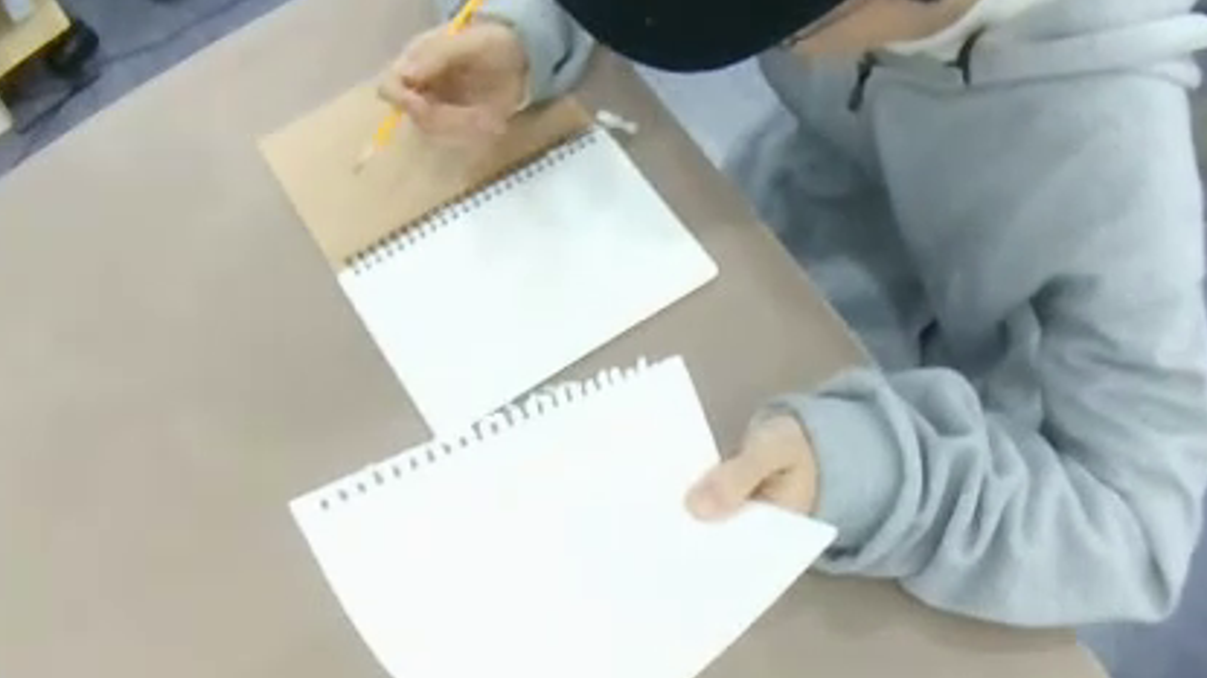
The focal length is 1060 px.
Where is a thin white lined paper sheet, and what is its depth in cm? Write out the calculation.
Position in the image: (556, 257)
Endpoints: (387, 357), (656, 195)
Apparent span = √((656 - 387)² + (357 - 195)²) = 314 px
Real span ≈ 20.7 cm
Depth = focal length × real span / apparent span = 1060 × 20.7 / 314 = 69.9 cm
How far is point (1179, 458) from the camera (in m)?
0.577
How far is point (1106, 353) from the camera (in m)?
0.564
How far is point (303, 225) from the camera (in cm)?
68.5
